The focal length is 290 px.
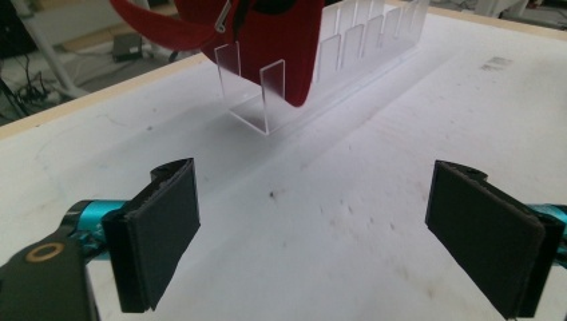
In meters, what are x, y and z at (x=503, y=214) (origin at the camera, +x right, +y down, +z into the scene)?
(0.052, 0.013, 0.068)

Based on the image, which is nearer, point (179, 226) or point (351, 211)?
point (179, 226)

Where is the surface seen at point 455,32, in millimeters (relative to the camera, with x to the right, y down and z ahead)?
(268, -199, 449)

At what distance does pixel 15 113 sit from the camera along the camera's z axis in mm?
1257

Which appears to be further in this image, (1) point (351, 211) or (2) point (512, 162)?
(2) point (512, 162)

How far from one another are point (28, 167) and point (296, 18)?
0.862 ft

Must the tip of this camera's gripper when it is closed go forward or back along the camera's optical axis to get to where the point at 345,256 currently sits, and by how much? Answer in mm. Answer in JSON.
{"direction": "forward", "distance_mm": 71}

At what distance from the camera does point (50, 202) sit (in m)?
0.225

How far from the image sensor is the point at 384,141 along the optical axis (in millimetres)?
266

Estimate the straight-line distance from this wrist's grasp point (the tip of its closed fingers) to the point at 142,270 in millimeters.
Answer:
67

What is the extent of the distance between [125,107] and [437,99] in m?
0.344

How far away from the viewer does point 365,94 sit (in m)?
0.326

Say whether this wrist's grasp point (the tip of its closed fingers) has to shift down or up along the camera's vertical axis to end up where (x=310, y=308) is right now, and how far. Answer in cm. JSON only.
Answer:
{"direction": "down", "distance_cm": 7.6}

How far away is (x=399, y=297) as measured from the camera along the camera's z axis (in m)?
0.165

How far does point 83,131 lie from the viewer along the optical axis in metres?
0.291

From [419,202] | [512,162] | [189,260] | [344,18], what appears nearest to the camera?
[189,260]

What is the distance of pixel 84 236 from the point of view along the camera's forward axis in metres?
0.067

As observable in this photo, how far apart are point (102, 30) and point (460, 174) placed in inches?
76.23

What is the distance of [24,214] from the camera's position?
21.7cm

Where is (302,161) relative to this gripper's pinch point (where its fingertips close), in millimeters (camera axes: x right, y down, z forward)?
(7, -7, 136)

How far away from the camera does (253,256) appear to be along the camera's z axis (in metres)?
0.187

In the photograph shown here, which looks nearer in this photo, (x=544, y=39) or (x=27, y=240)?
(x=27, y=240)

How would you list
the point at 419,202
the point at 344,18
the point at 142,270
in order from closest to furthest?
1. the point at 142,270
2. the point at 419,202
3. the point at 344,18

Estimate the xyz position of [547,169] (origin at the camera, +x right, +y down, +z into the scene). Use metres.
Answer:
(0.214, 0.007, 0.234)

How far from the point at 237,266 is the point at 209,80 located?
9.89 inches

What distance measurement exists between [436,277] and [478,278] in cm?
11.1
